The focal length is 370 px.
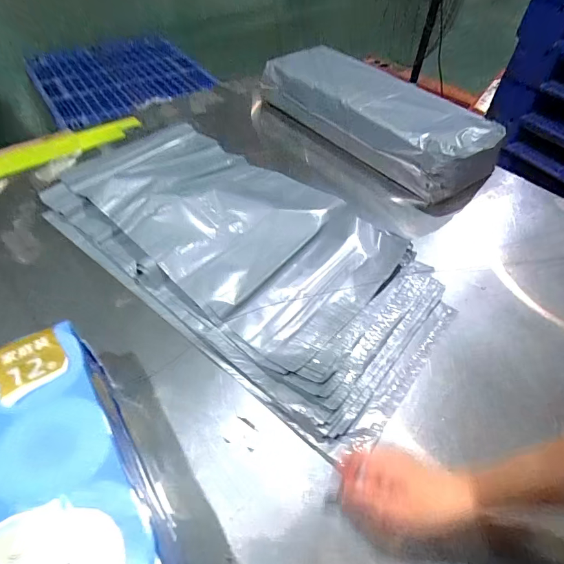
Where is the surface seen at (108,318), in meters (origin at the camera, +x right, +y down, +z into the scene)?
(-0.275, 0.058, 0.592)

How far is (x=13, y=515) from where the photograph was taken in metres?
0.326

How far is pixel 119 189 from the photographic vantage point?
72.4 centimetres

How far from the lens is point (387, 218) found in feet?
2.959

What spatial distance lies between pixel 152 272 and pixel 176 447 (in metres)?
0.282

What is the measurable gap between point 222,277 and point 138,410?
242 millimetres

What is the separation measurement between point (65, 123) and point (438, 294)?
258.8 cm

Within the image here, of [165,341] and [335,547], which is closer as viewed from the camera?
[335,547]

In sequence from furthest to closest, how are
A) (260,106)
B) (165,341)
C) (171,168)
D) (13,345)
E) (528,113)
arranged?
(528,113) → (260,106) → (171,168) → (165,341) → (13,345)

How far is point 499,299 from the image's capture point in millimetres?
645

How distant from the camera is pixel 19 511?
1.074ft

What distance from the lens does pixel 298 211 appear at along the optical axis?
697 mm

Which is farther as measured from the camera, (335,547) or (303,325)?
(303,325)

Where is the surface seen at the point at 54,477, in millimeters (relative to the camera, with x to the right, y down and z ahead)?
(-211, 181, 346)

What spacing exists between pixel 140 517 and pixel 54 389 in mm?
163

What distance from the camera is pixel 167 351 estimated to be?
55.6cm

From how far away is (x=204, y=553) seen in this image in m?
0.400

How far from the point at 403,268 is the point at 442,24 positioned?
1.691m

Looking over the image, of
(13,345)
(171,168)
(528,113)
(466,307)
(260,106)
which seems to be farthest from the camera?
(528,113)

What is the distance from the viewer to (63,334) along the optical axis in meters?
0.446

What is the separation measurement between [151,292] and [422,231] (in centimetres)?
62.9

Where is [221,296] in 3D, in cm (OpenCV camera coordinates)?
(-9.8, 2.4, 60.4)

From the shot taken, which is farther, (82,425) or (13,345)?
(13,345)
